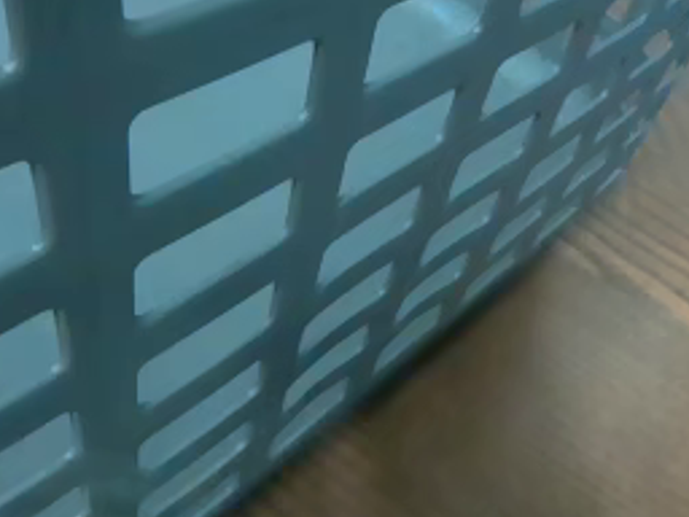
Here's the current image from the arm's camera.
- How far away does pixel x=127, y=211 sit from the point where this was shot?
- ~0.105 m
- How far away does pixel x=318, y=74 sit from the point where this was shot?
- ~0.114 m
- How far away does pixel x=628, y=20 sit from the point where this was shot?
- ~0.199 m
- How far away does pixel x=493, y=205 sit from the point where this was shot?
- ~0.205 m
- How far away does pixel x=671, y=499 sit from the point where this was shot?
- ~0.258 m
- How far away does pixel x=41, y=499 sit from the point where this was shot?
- ~0.137 m
